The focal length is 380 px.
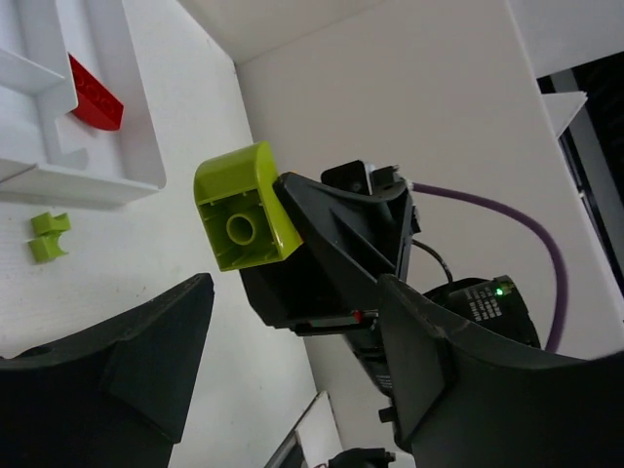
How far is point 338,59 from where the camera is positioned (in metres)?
0.787

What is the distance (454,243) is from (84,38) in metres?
0.633

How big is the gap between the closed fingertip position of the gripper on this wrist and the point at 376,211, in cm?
9.4

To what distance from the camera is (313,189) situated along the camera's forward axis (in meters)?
0.181

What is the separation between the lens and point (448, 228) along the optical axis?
2.357 ft

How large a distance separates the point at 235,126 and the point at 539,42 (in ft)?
3.274

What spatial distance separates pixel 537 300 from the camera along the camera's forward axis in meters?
0.676

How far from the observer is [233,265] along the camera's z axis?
16.6 cm

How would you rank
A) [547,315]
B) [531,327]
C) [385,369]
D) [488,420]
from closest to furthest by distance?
[488,420]
[531,327]
[385,369]
[547,315]

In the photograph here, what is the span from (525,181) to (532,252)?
0.128 meters

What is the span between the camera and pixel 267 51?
82.6 centimetres

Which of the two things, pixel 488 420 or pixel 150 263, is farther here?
pixel 150 263

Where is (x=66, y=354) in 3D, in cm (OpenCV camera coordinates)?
(-4.7, 2.2, 7.1)

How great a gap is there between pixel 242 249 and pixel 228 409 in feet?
1.077

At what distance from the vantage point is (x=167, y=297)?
0.376 ft

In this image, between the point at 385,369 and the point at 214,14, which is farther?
the point at 214,14

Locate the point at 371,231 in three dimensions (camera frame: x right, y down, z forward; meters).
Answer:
(0.034, -0.005, 0.225)

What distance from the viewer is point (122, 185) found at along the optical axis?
0.305 metres

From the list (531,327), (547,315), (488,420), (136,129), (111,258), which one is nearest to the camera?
(488,420)

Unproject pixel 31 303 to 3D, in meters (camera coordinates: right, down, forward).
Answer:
(-0.186, 0.042, 0.249)

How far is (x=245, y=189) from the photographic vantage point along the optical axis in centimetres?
15.2

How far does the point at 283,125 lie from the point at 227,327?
1.605 feet

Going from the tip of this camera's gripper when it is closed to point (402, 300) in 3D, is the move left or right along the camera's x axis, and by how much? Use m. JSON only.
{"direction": "right", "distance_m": 0.032}

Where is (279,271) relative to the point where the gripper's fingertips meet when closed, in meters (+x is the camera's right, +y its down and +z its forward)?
(-0.013, 0.002, 0.063)

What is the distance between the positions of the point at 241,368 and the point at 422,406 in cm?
42.7

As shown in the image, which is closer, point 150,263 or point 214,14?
point 150,263

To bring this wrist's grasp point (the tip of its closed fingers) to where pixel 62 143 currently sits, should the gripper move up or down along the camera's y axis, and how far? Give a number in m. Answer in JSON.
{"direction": "up", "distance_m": 0.093}
